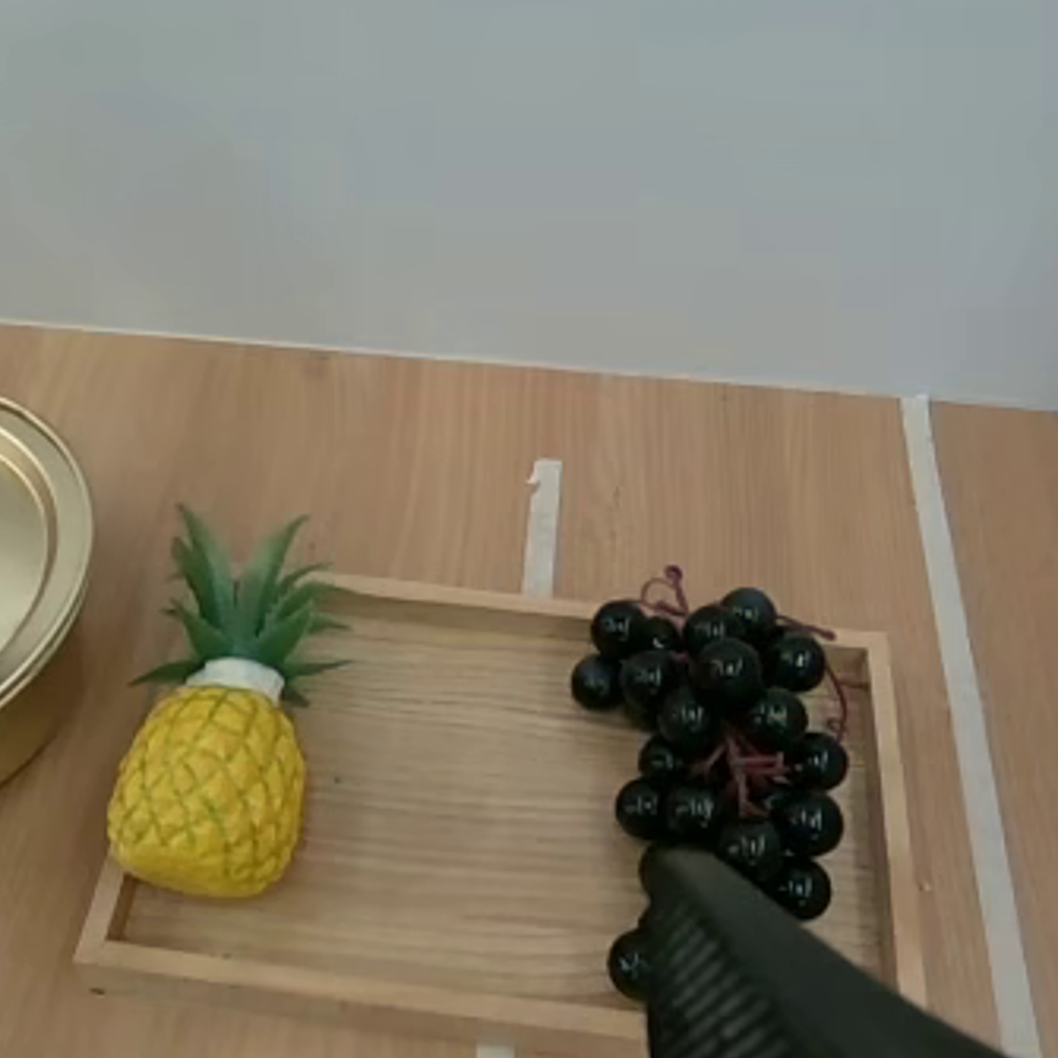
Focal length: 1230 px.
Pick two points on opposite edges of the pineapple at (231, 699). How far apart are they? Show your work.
Physical size ≈ 12.9 cm
Edge pixels: (185, 893), (271, 533)
Size in the image = √((271 - 185)² + (893 - 533)²) = 370 px
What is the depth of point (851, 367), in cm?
55.1
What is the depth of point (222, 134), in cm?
49.3
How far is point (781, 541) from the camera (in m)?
0.508
